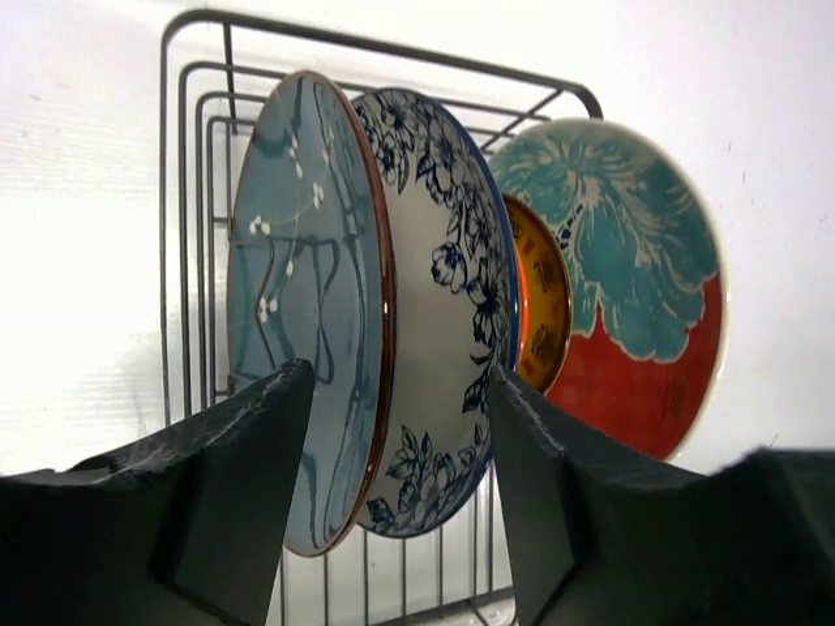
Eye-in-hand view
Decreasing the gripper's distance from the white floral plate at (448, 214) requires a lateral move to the right.
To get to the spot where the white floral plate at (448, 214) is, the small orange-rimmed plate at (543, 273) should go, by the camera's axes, 2.3 in left, 0.7 in up and 3.1 in back.
